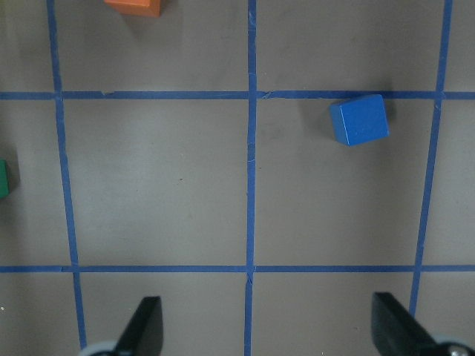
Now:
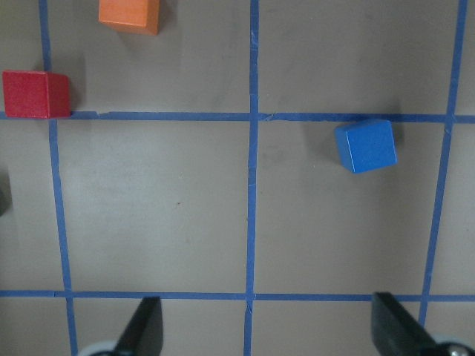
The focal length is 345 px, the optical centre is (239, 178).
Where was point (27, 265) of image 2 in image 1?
[36, 241]
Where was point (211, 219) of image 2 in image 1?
[212, 194]
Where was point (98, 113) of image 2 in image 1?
[103, 93]
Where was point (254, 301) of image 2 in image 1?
[254, 273]
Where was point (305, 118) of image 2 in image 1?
[301, 95]
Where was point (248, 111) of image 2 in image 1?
[246, 89]
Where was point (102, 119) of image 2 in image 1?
[106, 99]
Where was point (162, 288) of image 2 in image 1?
[166, 261]
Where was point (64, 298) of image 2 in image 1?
[71, 273]
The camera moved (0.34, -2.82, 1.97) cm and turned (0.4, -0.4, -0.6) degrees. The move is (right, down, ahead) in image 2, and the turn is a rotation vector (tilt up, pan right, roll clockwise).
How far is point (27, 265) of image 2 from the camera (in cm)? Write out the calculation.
In image 1: (36, 241)
Lens distortion: small
Corrected for the turn = (36, 241) rotated by (-0.4, 0.4, 0.6) degrees = (38, 241)
Parallax in y = 241 - 265 = -24 px
Pixels from centre = 241 - 178 = 63 px
Depth = (focal length * move down - pixels from centre * move ahead) / parallax = (345 * (-2.82) - 63 * 1.97) / (-24) = (-972.9 - 124.11) / (-24) = -1097.01 / (-24) = 45.7 cm
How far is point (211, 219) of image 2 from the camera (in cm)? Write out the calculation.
In image 1: (212, 194)
Lens distortion: small
Corrected for the turn = (212, 194) rotated by (-0.4, 0.4, 0.6) degrees = (214, 196)
Parallax in y = 196 - 219 = -23 px
Pixels from centre = 196 - 178 = 18 px
Depth = (focal length * move down - pixels from centre * move ahead) / parallax = (345 * (-2.82) - 18 * 1.97) / (-23) = (-972.9 - 35.46) / (-23) = -1008.36 / (-23) = 43.8 cm
